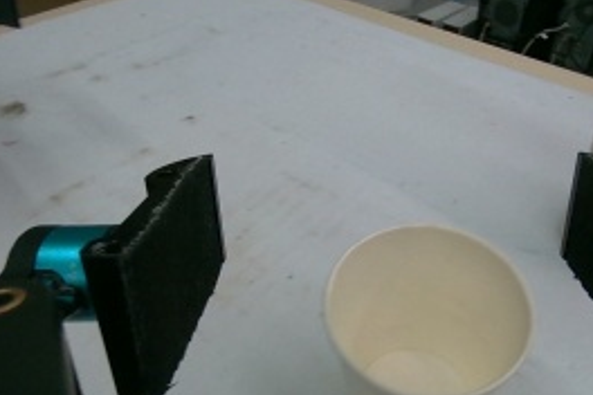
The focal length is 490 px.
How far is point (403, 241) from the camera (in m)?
0.193
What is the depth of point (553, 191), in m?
0.327
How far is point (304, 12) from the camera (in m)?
0.562
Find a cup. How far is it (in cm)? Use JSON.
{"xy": [430, 308], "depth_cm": 21.5}
